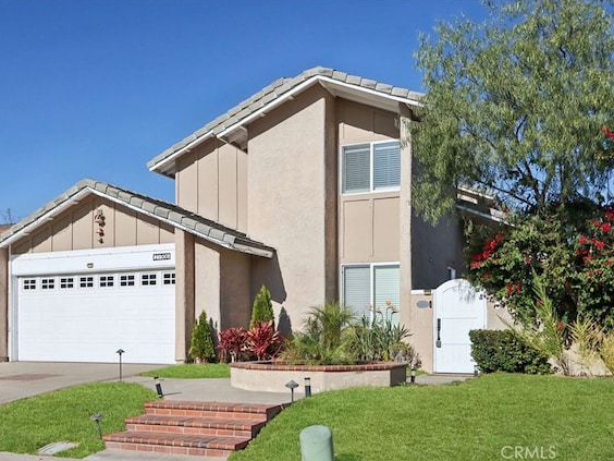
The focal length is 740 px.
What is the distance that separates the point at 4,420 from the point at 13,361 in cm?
984

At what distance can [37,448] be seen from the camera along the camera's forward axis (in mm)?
10795

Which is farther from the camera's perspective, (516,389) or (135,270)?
(135,270)

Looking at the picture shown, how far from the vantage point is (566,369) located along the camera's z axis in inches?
562

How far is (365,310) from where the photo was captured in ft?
61.8

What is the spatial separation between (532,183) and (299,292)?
6442 mm

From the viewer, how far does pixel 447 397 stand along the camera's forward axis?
11509 millimetres

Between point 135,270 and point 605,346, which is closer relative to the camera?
point 605,346

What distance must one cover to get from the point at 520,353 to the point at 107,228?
11680mm

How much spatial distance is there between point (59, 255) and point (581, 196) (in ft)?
45.8

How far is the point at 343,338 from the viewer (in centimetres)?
1448

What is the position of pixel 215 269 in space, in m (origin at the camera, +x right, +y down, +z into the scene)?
(-2.33, 0.99, 18.71)

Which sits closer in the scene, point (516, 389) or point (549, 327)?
point (516, 389)

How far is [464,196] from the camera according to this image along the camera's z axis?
2015cm

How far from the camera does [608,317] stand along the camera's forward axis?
1519cm

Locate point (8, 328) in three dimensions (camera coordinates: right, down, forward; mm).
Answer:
(-8733, 2863, 21529)

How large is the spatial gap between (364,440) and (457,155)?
7.86 metres

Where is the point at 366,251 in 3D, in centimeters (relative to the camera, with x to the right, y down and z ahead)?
(152, 53, 1896)

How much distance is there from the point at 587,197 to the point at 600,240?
1.11 meters

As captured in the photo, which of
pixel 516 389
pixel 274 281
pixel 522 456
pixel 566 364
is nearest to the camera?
pixel 522 456

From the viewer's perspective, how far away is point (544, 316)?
1483 cm

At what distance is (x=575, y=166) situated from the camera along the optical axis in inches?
596

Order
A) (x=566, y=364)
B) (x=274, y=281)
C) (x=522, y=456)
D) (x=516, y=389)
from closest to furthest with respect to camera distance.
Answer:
(x=522, y=456) → (x=516, y=389) → (x=566, y=364) → (x=274, y=281)
